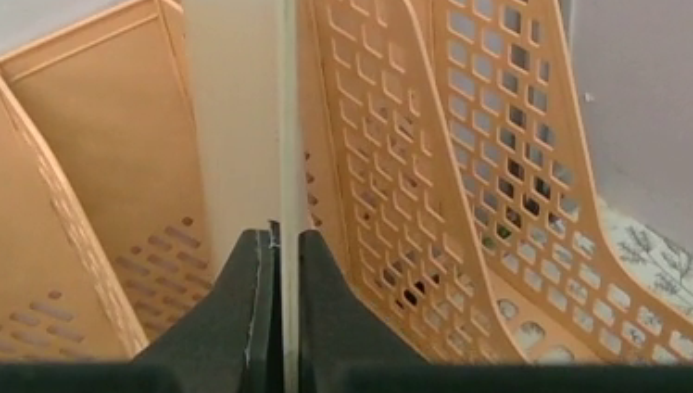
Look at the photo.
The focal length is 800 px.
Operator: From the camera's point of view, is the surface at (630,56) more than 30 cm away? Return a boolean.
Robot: true
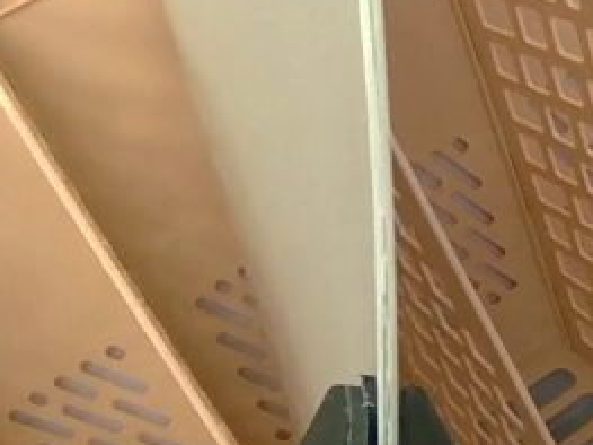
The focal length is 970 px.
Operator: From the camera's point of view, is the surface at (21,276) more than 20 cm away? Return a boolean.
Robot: true
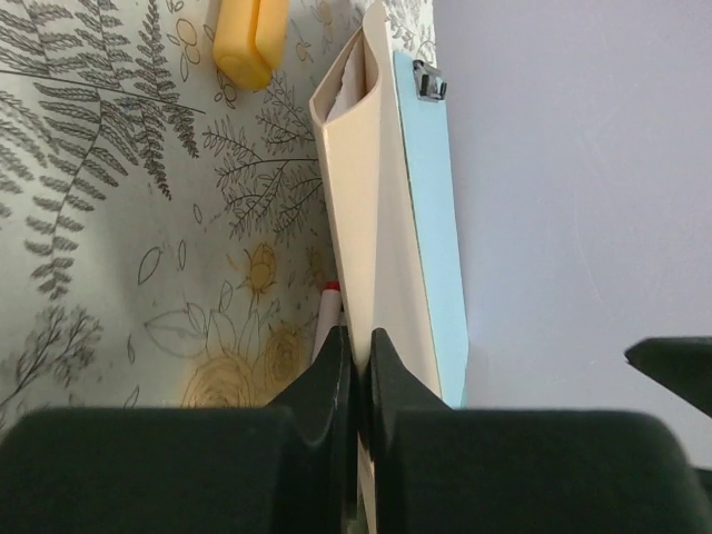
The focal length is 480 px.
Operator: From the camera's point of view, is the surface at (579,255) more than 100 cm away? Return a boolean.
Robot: false
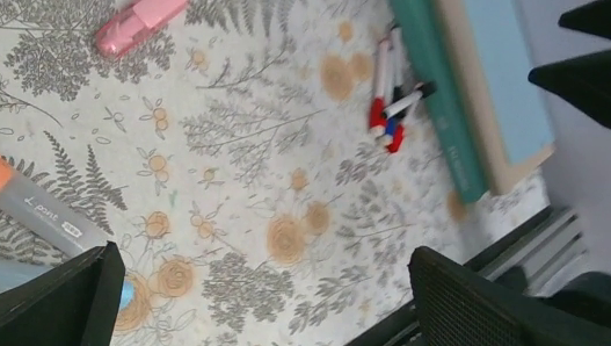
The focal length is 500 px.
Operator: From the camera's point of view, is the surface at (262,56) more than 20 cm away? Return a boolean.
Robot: true
